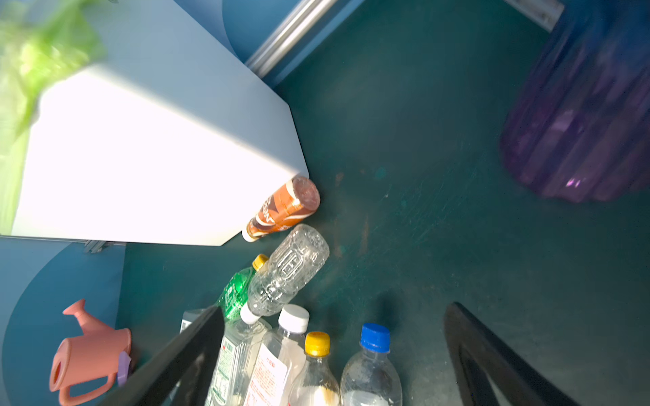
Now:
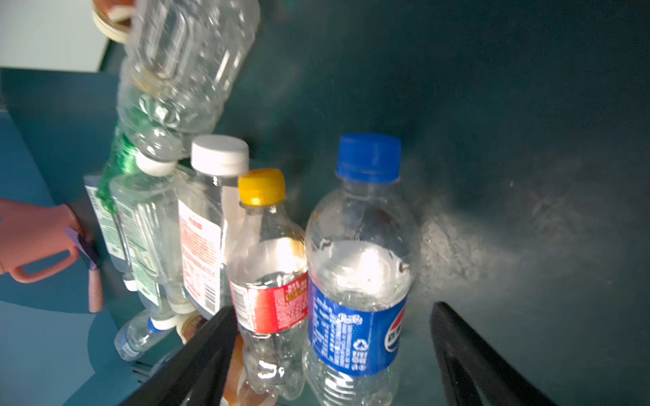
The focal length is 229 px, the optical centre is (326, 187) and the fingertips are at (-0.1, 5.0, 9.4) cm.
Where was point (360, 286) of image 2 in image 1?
out of view
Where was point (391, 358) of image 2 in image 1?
out of view
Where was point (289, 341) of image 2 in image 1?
out of view
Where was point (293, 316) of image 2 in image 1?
out of view
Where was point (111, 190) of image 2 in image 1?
[225, 330]
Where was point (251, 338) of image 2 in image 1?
out of view
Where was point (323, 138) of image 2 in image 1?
[353, 319]
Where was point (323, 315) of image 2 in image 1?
out of view
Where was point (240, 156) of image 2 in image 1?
[306, 321]
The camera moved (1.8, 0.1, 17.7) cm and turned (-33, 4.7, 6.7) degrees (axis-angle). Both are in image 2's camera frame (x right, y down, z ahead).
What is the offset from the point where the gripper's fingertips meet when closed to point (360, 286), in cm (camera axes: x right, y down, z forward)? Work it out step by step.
Same point in image 1: out of view, so can't triangulate
Depth by eye ≈ 10.5 cm
Right of the camera ≈ 1.6 cm
Down from the camera ≈ 4.3 cm
From the fingertips = (right, down, depth) - fingertips = (1.6, 4.3, 10.5) - (-0.1, 5.0, 9.4) = (1.7, -0.7, 1.1) cm
If I closed now, would that point be between the fingertips? maybe
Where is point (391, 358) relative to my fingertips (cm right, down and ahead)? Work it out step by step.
Same point in image 1: out of view, so can't triangulate
Depth by eye ≈ 12.5 cm
Right of the camera ≈ 3.6 cm
Down from the camera ≈ 8.8 cm
From the fingertips = (right, down, depth) - fingertips = (3.6, 8.8, 12.5) - (-0.1, 5.0, 9.4) = (3.7, 3.8, 3.1) cm
If I closed now, would that point be between the fingertips? no
